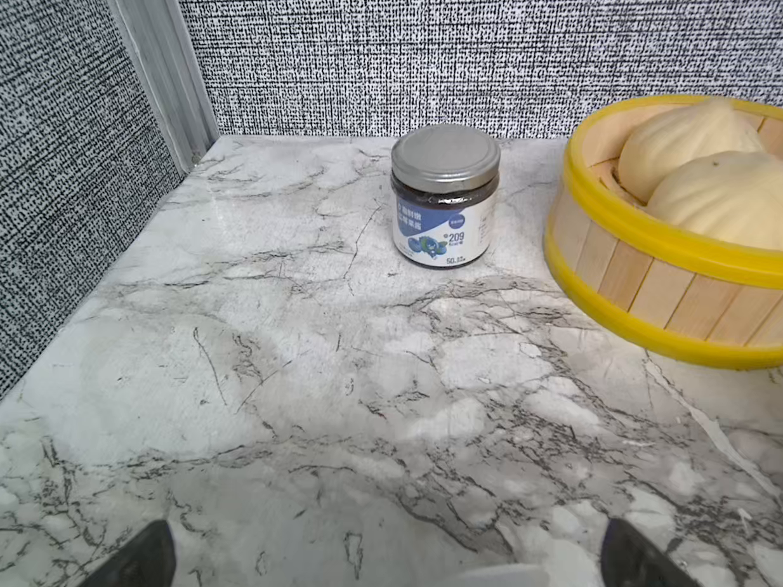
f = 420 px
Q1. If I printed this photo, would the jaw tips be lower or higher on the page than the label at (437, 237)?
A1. lower

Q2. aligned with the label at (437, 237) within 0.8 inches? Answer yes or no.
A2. no

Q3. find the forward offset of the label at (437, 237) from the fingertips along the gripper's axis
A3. 18.1 centimetres

